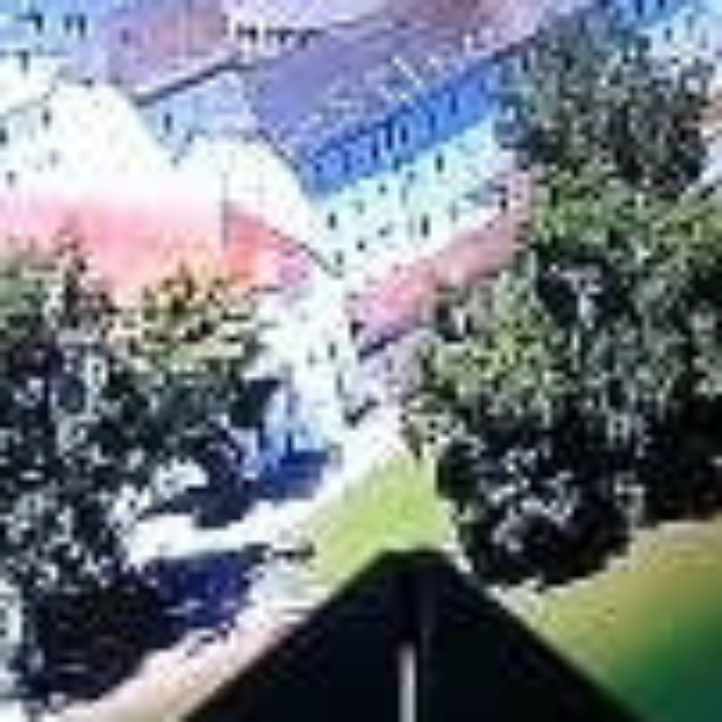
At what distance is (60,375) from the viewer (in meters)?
0.166

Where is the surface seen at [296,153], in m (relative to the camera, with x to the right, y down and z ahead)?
(-0.006, -0.021, 0.171)

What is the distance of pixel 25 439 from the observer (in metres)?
0.165

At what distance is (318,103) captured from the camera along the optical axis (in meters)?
0.173

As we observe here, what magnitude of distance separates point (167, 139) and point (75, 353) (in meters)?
0.023

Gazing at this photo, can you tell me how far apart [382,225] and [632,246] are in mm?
25

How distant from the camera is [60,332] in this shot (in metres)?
0.167

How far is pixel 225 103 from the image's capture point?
0.172 m

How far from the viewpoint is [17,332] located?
0.166 metres

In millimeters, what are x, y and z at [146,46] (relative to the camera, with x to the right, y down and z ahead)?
(-22, -32, 174)

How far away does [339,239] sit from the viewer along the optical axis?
0.171 m

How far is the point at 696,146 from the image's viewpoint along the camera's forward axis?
0.179 metres

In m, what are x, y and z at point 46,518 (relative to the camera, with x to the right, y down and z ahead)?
(-0.030, 0.015, 0.164)

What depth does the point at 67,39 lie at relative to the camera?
0.174 meters
